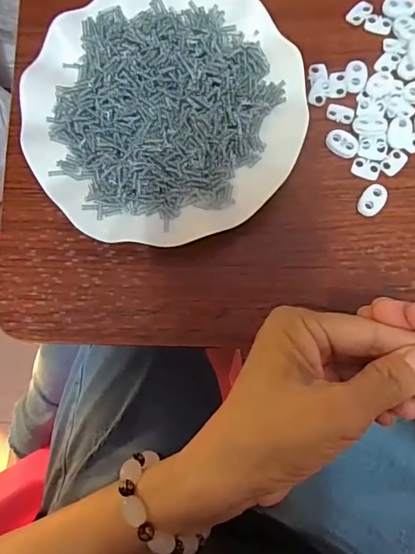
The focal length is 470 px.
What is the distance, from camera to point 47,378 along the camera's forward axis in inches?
22.98

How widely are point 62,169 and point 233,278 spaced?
13.5 cm

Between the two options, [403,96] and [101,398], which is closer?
[403,96]

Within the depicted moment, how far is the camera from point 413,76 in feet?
1.11

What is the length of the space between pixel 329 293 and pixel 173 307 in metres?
0.10

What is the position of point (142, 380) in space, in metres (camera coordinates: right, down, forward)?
(-0.061, 0.098, 0.433)

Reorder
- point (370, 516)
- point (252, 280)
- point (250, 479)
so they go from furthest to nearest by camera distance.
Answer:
1. point (370, 516)
2. point (252, 280)
3. point (250, 479)

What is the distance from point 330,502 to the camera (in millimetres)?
402

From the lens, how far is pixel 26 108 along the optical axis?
1.036 ft

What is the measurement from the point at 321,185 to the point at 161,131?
0.377 ft

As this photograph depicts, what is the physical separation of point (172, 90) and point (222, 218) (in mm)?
97

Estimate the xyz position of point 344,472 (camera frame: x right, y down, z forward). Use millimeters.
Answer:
(119, 171, 408)

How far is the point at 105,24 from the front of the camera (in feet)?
1.08

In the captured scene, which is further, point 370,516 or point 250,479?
point 370,516

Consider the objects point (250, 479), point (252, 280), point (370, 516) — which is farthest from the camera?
point (370, 516)

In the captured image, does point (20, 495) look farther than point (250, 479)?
Yes

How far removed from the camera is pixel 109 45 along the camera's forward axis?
327mm

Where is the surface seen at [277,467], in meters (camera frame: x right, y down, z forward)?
(0.029, 0.081, 0.196)

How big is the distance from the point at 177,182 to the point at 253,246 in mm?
66

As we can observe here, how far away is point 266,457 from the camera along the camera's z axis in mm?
195

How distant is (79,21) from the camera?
0.33 meters

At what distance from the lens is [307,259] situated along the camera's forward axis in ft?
1.05

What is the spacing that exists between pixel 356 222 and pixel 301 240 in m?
0.04
